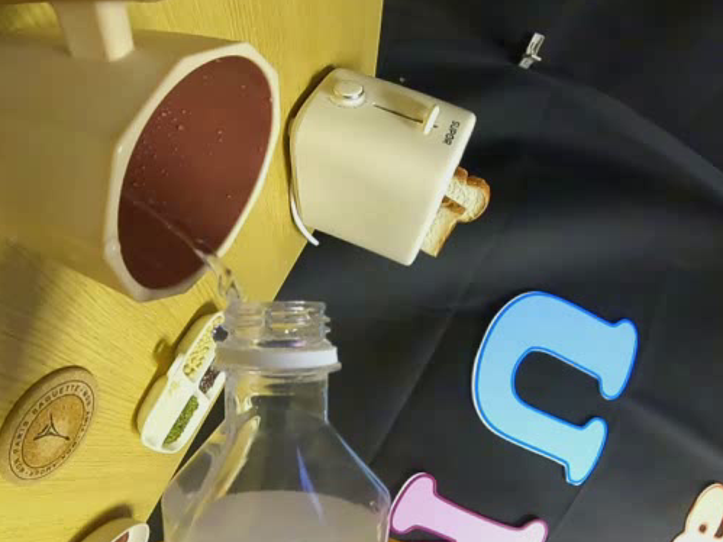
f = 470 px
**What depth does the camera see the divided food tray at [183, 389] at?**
36.5 centimetres

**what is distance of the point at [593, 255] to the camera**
87.0 centimetres

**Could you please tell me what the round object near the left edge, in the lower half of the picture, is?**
It is a round coaster with dark lettering around its rim.

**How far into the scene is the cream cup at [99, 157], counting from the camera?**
7.1 centimetres

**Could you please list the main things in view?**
Bottle, cream container, toaster with bread, coaster, divided tray, colourful letters, wooden table, black cloth.

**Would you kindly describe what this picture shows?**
Clear liquid is being poured from a plastic bottle into a cream container with a reddish inside, with other items on a wooden table and large colourful letters on a black cloth behind.

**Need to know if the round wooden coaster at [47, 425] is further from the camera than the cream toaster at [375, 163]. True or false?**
False

